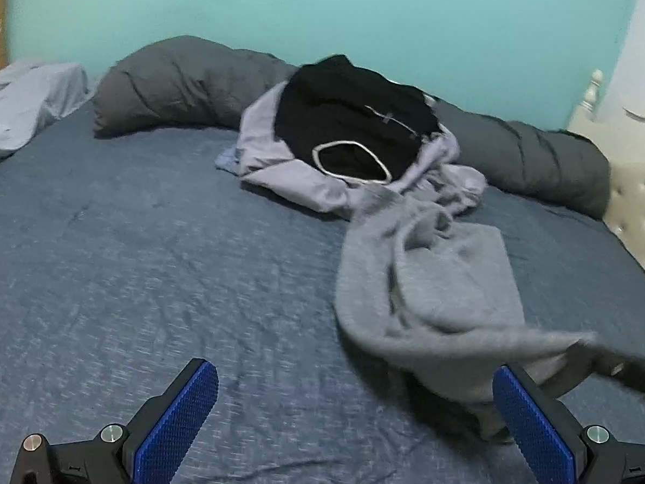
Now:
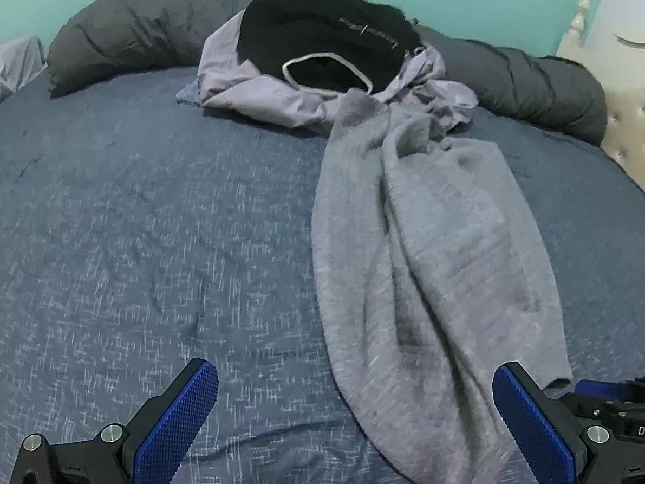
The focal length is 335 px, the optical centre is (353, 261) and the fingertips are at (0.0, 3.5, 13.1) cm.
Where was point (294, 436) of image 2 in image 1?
[307, 468]
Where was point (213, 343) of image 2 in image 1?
[249, 396]
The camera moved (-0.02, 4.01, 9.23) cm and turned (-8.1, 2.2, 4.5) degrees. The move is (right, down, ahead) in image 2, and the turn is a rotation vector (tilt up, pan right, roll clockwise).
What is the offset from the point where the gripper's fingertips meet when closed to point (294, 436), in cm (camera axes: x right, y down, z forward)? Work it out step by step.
Match in image 1: (307, 468)
Lens distortion: too large to triangulate
Depth: about 20.4 cm
Right of the camera: about -4.0 cm
Down from the camera: about 11.9 cm
Offset = (right, down, depth) - fingertips = (-4.0, 11.9, 20.4) - (0.0, 3.5, 13.1) = (-4.0, 8.4, 7.3) cm
Would closing now pinch that exact spot? no
